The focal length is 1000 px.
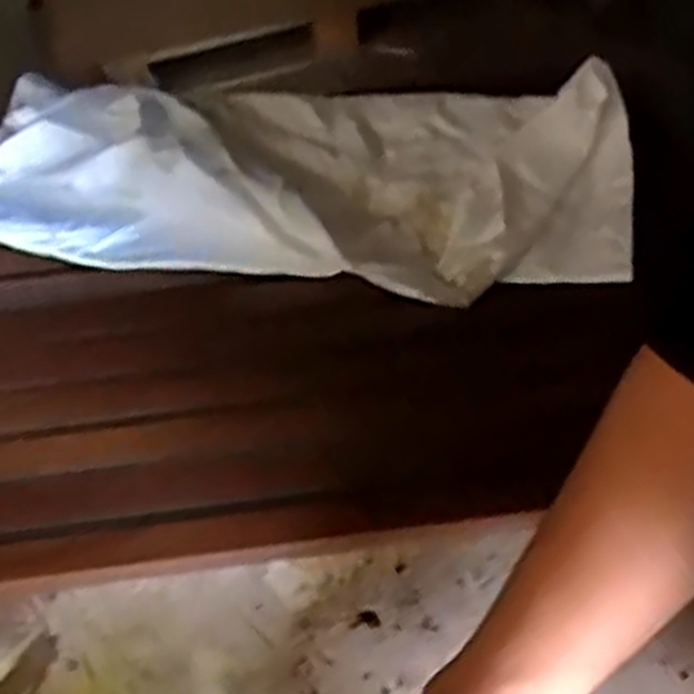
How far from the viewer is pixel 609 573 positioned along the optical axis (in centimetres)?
37.0

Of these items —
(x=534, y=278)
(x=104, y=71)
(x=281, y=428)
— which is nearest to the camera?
(x=281, y=428)

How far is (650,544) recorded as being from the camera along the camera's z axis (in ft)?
1.217

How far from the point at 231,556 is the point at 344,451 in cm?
8.0

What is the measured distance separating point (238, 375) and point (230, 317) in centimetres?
4.1

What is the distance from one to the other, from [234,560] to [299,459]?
0.062m

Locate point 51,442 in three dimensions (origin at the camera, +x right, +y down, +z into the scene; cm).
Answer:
(-15.8, 5.1, 53.3)

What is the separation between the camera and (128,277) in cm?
61.6

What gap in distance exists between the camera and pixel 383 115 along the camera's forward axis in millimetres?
710

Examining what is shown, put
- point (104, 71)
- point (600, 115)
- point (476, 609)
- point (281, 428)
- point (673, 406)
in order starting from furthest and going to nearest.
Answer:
1. point (104, 71)
2. point (600, 115)
3. point (281, 428)
4. point (476, 609)
5. point (673, 406)

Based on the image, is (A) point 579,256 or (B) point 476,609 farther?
(A) point 579,256

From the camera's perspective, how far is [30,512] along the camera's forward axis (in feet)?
1.675

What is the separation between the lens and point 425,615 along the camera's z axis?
0.475 metres

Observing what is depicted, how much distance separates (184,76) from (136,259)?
174.6 centimetres

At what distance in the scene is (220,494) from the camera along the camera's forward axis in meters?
0.511

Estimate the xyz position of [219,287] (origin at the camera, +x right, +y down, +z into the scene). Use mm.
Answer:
(-77, -36, 602)

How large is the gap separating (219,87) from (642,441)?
2.093 m

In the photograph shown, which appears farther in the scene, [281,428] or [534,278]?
[534,278]

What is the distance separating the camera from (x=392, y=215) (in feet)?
2.043

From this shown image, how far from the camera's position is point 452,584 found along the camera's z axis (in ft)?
1.588

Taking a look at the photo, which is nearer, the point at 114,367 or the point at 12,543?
the point at 12,543

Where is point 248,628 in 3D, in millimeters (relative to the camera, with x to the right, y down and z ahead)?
(-47, 135, 480)

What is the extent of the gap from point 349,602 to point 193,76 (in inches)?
77.59
